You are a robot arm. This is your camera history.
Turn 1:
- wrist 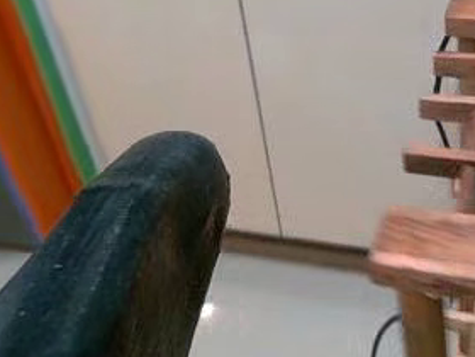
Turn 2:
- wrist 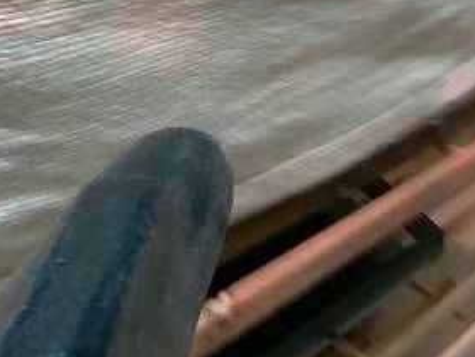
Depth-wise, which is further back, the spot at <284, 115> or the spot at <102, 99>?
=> the spot at <284, 115>
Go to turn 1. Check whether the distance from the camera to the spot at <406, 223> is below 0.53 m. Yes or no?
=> yes
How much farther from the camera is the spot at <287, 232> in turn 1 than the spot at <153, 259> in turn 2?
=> 0.955 m
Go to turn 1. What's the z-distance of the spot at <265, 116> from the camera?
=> 0.911 m
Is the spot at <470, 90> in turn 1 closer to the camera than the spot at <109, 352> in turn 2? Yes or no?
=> no
